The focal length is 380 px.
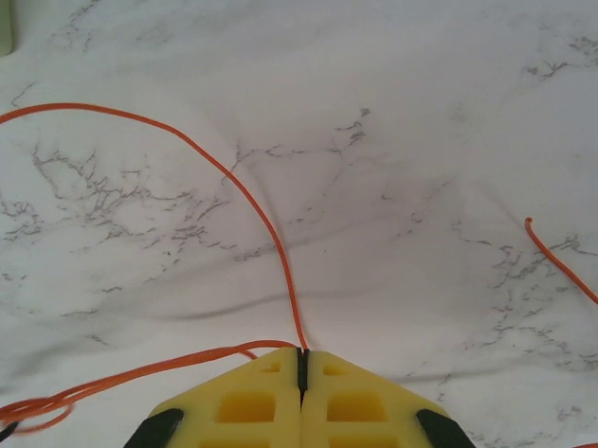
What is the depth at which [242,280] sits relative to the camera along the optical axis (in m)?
0.150

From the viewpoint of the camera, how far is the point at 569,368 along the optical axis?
0.134m

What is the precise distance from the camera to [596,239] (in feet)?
0.451

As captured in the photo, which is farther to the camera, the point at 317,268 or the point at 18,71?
the point at 18,71

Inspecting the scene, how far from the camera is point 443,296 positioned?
0.464ft

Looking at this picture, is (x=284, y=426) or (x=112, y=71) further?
(x=112, y=71)

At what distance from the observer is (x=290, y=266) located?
14.9cm

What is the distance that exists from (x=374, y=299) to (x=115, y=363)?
0.109 metres

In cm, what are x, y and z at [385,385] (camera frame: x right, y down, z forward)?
(1.7, 3.2, 7.2)

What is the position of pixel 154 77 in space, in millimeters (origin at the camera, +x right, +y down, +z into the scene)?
(-63, -64, 162)

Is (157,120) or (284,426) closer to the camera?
(284,426)

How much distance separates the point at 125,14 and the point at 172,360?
0.499 ft

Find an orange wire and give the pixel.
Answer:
(253, 200)

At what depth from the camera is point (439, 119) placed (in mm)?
148

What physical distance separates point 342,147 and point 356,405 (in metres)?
0.103

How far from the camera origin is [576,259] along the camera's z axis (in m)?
0.138

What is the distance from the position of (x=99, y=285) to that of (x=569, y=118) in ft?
0.655

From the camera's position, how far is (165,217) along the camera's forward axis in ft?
0.512
